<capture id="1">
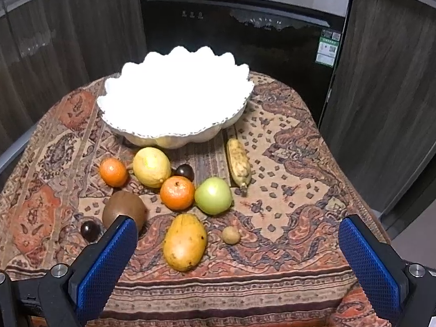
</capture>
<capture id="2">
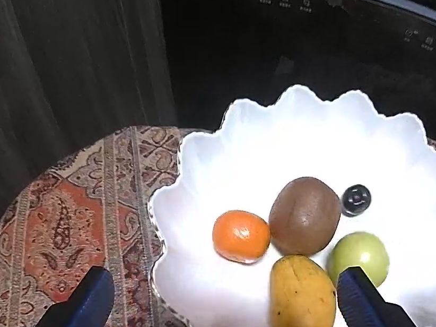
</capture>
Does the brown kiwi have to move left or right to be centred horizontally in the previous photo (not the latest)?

right

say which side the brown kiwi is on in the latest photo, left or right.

right

